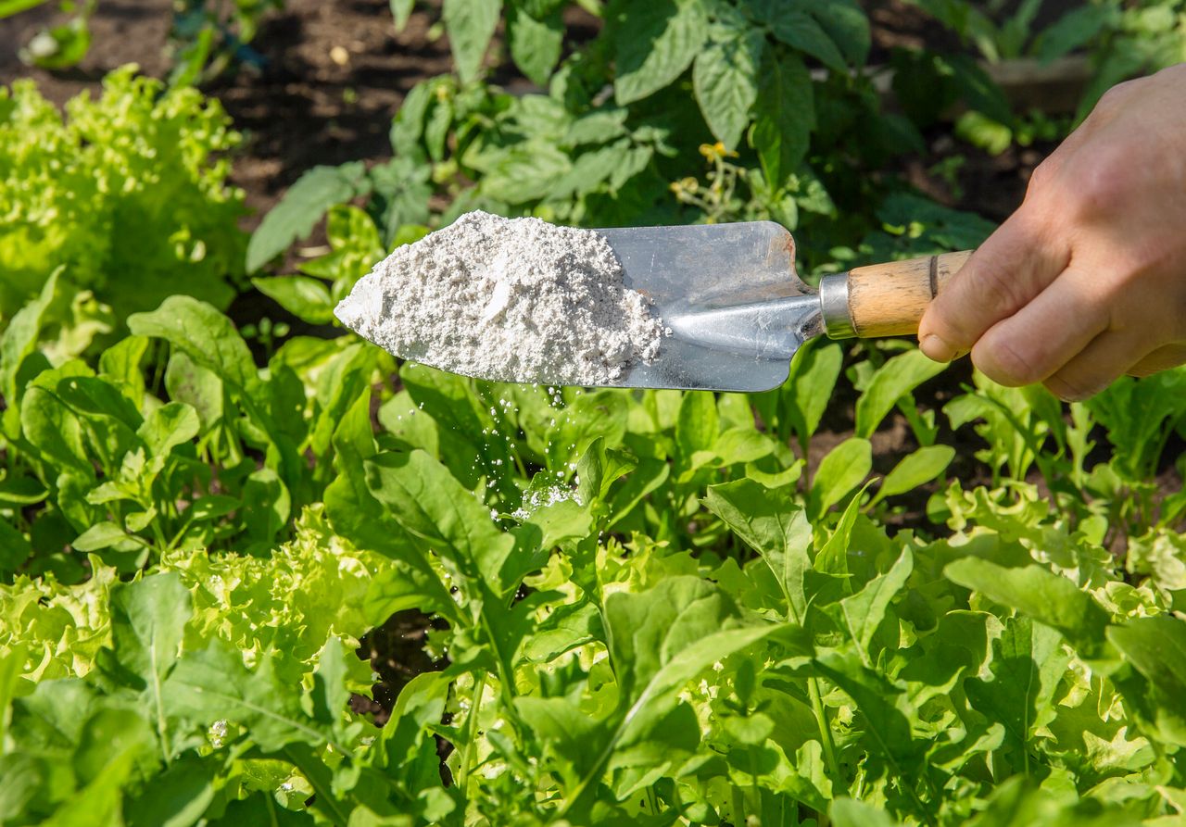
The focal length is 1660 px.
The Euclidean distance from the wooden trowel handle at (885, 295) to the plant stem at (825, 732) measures 15 cm.
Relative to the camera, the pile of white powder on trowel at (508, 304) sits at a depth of 60 cm.
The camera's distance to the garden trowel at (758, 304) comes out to 61 cm.
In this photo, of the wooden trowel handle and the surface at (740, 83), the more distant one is the surface at (740, 83).
